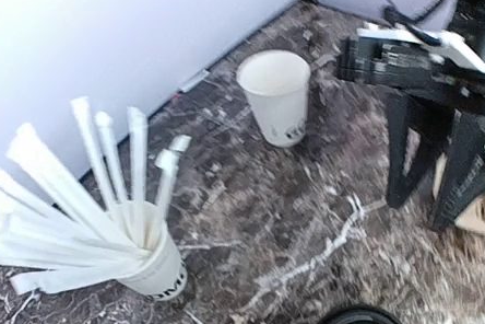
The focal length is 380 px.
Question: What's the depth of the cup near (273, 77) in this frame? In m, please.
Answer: 0.441 meters

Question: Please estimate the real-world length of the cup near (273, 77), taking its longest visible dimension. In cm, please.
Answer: 12.3 centimeters

